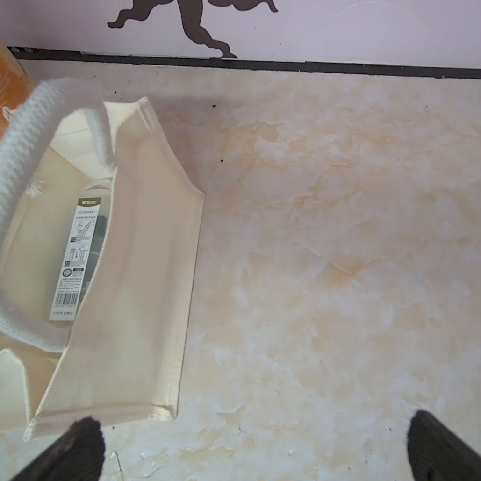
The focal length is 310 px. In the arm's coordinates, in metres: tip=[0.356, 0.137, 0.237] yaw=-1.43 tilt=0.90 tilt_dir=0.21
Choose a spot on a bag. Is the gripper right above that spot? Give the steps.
Bag: at (118, 276)
Spot straight below the gripper: (278, 420)
Gap right in the picture ≈ -0.112 m
Gap up in the picture ≈ 0.091 m
Picture right, in the arm's axes = (cos(yaw), sin(yaw)) = (cos(-1.43), sin(-1.43)) = (0.140, -0.990)
Picture up, in the arm's axes = (-sin(yaw), cos(yaw)) = (0.990, 0.140)
Move = gap right * picture right + gap up * picture up = -0.112 * (0.140, -0.990) + 0.091 * (0.990, 0.140) = (0.074, 0.124) m
Goal = tip + move = (0.356, 0.137) + (0.074, 0.124) = (0.430, 0.261) m
Length of the move = sqrt(0.074^2 + 0.124^2) = 0.144 m
Lined up (within 0.02 m)? 0.144 >= 0.02, so no
